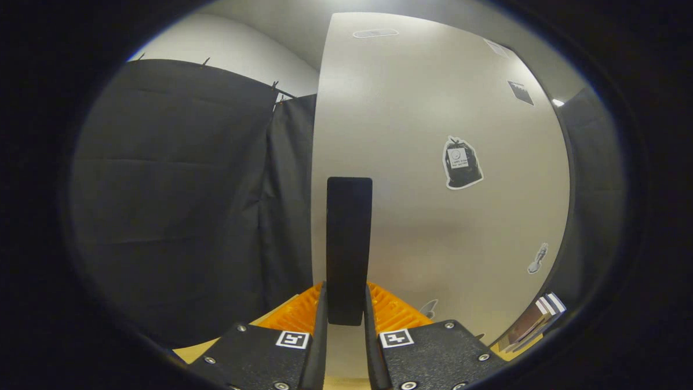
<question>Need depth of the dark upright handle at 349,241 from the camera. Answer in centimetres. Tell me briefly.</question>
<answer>Roughly 14 cm.</answer>
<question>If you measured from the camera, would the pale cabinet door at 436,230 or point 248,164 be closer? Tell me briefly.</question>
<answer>Looks like the pale cabinet door at 436,230.</answer>
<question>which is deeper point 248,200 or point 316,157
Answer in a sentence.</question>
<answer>My answer is point 248,200.</answer>
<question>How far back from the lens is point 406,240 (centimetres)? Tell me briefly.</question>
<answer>Around 19 cm.</answer>
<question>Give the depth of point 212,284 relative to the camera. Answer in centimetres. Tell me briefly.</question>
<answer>77 cm.</answer>
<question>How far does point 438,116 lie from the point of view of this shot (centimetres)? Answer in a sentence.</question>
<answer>It's about 19 cm away.</answer>
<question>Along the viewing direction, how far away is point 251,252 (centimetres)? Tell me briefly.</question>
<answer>Depth: 101 cm.</answer>
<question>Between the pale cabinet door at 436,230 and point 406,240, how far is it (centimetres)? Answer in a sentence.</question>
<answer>That's roughly 4 cm.</answer>
